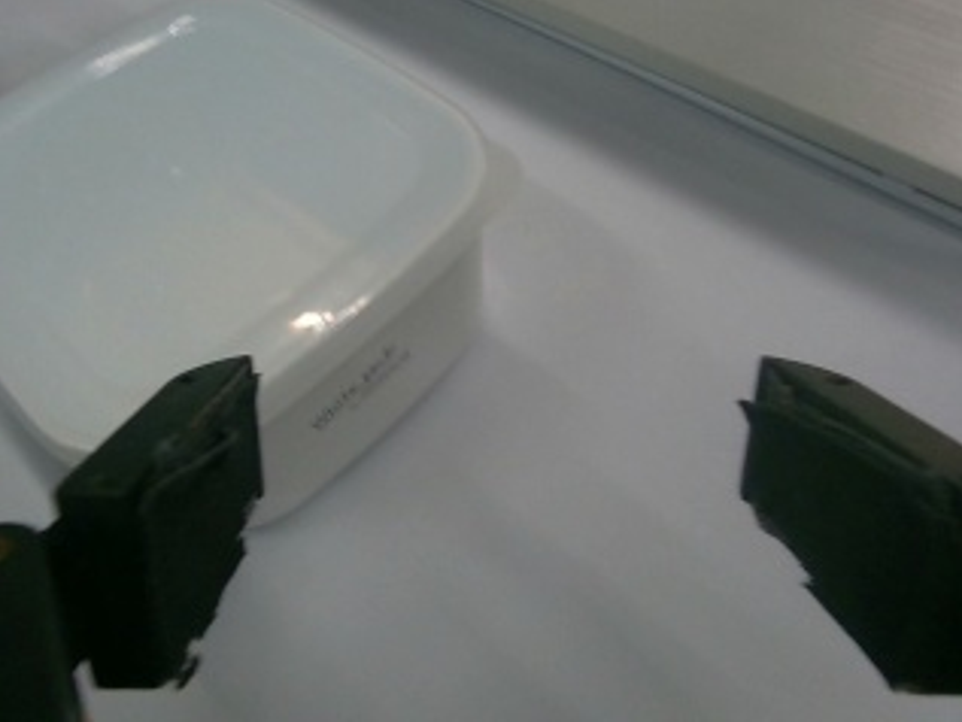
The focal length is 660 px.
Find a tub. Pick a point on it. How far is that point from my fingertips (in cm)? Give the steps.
Where the fingertips would meet: pixel (497, 395), depth ≈ 11.2 cm
Tub: pixel (198, 222), depth ≈ 14.5 cm
Forward = object depth − fingertip depth = 14.5 − 11.2 = 3.3 cm
Right of the fingertips ≈ -6.3 cm
Down from the fingertips ≈ -3.6 cm
Total distance = √(forward² + right² + down²) = √(3.3² + (-6.3)² + (-3.6)²) = 8.0 cm
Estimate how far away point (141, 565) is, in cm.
6.1
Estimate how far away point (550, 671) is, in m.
0.151
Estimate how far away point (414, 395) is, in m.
0.190
